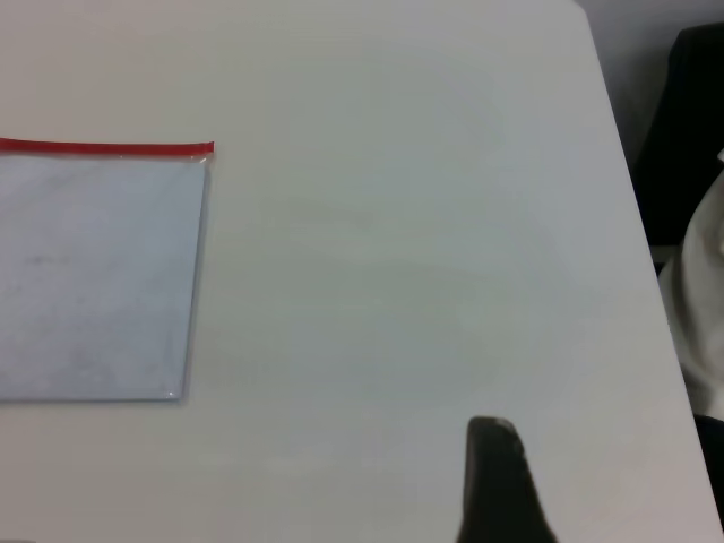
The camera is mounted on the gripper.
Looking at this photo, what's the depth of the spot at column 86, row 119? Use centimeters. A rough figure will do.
62 centimeters
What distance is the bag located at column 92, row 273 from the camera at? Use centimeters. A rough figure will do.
53 centimeters
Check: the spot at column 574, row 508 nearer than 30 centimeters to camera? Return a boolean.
false
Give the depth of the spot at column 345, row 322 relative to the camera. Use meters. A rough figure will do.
0.53 meters
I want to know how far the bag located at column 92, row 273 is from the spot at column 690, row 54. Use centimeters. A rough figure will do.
71 centimeters
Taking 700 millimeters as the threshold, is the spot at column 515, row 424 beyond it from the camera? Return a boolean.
false
